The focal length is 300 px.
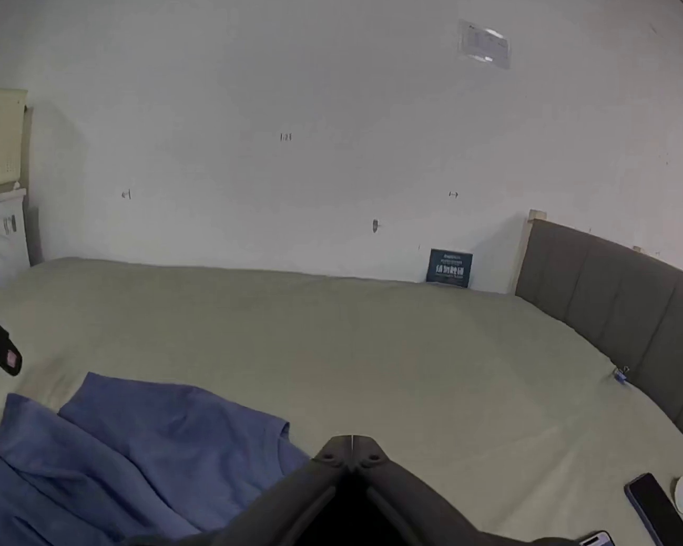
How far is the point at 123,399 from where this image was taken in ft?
1.111

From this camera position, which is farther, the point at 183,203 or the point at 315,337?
the point at 183,203

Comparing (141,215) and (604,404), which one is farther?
(141,215)

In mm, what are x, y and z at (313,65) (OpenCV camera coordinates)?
(-102, -718, 878)

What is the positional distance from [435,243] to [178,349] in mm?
910

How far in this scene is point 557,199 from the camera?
1.031 meters

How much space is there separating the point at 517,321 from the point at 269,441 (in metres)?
0.735

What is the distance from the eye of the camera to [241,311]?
675 mm

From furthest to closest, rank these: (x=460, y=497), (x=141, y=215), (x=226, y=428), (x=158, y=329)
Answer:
(x=141, y=215) > (x=158, y=329) > (x=226, y=428) > (x=460, y=497)

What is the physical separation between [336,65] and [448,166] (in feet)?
1.743

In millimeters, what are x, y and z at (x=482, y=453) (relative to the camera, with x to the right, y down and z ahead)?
(189, 239, 321)

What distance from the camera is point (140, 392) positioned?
0.358 metres

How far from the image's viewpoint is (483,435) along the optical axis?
353mm

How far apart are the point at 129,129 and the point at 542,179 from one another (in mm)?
1639

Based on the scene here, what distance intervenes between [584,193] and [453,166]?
0.678 meters

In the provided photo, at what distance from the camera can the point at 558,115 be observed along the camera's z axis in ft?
3.033

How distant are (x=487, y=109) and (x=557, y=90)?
1.287ft

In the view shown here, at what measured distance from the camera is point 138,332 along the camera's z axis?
1.727 ft

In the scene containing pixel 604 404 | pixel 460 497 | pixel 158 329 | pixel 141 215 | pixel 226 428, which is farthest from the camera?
pixel 141 215

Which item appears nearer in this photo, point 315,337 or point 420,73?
point 315,337

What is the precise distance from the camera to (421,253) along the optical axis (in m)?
1.083

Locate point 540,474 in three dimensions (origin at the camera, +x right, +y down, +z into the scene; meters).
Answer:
(0.265, 0.261, 0.273)

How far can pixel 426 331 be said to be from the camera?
65.9 cm
